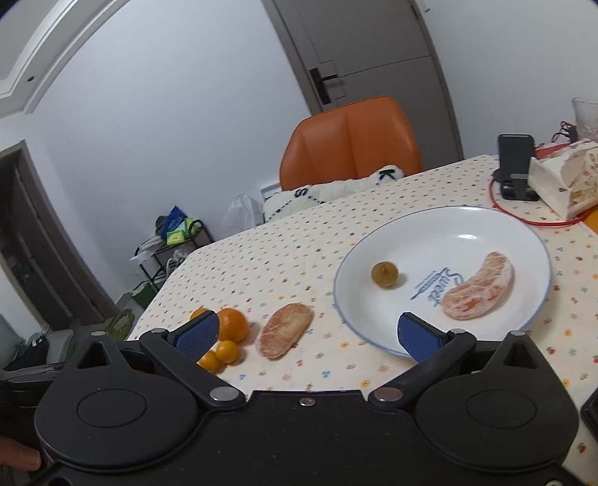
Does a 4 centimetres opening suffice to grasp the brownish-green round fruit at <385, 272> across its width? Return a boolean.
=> True
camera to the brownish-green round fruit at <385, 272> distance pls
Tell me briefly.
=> Depth: 27.0 centimetres.
